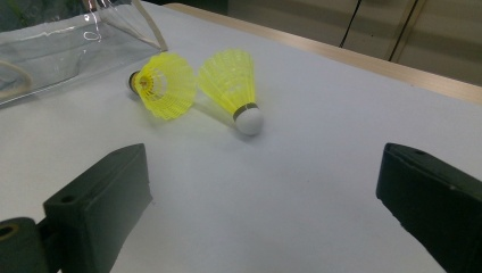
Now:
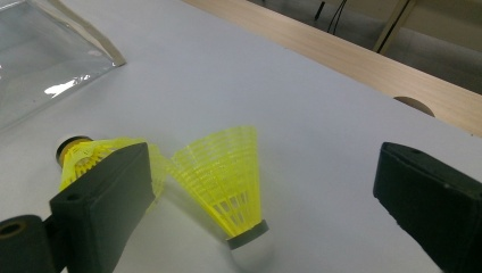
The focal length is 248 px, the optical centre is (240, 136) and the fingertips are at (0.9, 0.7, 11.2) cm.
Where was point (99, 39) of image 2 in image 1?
[154, 29]
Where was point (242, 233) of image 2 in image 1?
[241, 107]
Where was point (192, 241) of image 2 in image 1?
[211, 126]
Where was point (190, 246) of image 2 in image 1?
[209, 128]
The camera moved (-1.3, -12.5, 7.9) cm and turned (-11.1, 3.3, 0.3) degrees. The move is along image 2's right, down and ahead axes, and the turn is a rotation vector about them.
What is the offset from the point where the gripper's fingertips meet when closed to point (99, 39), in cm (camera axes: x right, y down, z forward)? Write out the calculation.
Match in image 1: (154, 29)
Lens distortion: small
Corrected for the turn = (154, 29) rotated by (11.1, -3.3, -0.3) degrees = (126, -37)
Disparity in y = -37 − 39 = -76 px
Pixels from centre = -37 − 136 = -173 px
Depth = (focal length × move down − pixels from centre × move ahead) / disparity = (248 × (-12.5) − (-173) × 7.9) / (-76) = (-3100 − (-1366.7)) / (-76) = -1733.3 / (-76) = 22.8 cm
Right of the camera ≈ -13.1 cm
Down from the camera ≈ -9.0 cm
From the fingertips = (right, down, depth) − fingertips = (-13.1, -9.0, 22.8) − (0.9, 0.7, 11.2) = (-14.0, -9.7, 11.6) cm
Between the fingers? no
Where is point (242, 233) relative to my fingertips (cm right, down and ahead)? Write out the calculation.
Match in image 1: (241, 107)
Lens distortion: small
Corrected for the turn = (241, 107) rotated by (11.1, -3.3, -0.3) degrees = (226, 56)
Disparity in y = 56 − 233 = -177 px
Pixels from centre = 56 − 136 = -80 px
Depth = (focal length × move down − pixels from centre × move ahead) / disparity = (248 × (-12.5) − (-80) × 7.9) / (-177) = (-3100 − (-632)) / (-177) = -2468 / (-177) = 13.9 cm
Right of the camera = (x − centre x) × depth / focal length = (242 − 240) × 13.9 / 248 = 0.1 cm
Down from the camera = (y − centre y) × depth / focal length = (233 − 136) × 13.9 / 248 = 5.4 cm
From the fingertips = (right, down, depth) − fingertips = (0.1, 5.4, 13.9) − (0.9, 0.7, 11.2) = (-0.8, 4.7, 2.7) cm
Between the fingers? no
